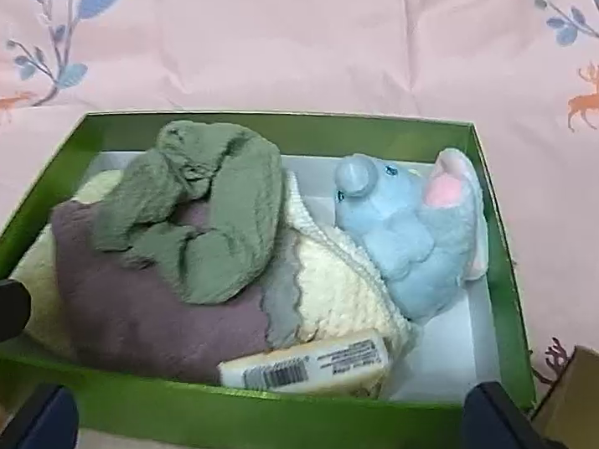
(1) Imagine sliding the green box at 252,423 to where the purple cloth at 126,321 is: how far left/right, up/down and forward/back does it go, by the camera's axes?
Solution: Left by 6.1 centimeters; up by 3.8 centimeters; forward by 3.0 centimeters.
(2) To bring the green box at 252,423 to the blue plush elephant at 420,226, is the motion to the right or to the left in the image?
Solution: Right.
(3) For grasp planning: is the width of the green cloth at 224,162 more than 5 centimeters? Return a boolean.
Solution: True
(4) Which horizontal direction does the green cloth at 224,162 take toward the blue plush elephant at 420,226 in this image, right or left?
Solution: Right.
